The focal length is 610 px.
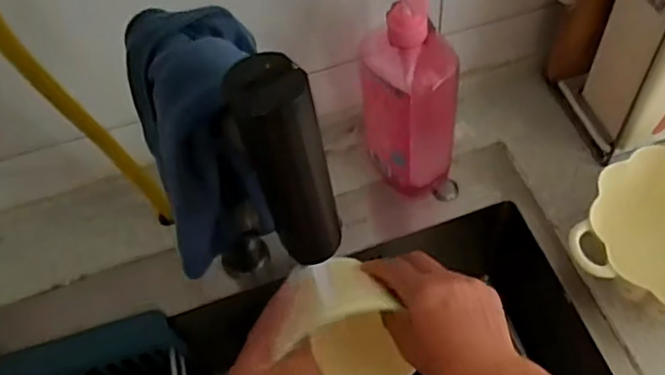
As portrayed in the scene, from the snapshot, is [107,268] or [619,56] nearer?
[619,56]

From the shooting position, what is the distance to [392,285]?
44.3 cm

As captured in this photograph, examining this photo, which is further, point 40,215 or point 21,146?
point 40,215

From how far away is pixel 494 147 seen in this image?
2.357 feet

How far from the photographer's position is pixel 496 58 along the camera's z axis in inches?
28.71

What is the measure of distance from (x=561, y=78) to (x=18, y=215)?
64.3 centimetres

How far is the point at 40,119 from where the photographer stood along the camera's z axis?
60.6 cm

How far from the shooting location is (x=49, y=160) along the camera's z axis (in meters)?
0.667

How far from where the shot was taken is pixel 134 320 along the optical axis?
0.653 m

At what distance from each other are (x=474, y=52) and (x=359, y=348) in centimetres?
38.8

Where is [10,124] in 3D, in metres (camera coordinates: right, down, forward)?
(-0.299, -0.059, 0.604)

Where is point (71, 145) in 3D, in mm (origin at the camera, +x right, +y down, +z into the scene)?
(-272, -44, 670)

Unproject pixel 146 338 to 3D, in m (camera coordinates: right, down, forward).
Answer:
(-0.189, 0.155, 0.649)

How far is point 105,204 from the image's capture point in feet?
2.312

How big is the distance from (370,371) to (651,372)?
0.905 ft

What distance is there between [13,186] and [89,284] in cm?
12.7

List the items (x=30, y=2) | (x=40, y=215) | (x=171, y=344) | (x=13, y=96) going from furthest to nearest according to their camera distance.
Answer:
(x=40, y=215)
(x=171, y=344)
(x=13, y=96)
(x=30, y=2)

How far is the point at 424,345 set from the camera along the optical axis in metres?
0.416

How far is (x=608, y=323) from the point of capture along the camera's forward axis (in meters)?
0.590

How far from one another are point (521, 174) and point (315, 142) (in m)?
0.478

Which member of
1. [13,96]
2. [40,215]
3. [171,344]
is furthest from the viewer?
[40,215]

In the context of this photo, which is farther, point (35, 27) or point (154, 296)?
point (154, 296)

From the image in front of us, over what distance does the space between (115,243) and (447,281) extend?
41.3 centimetres
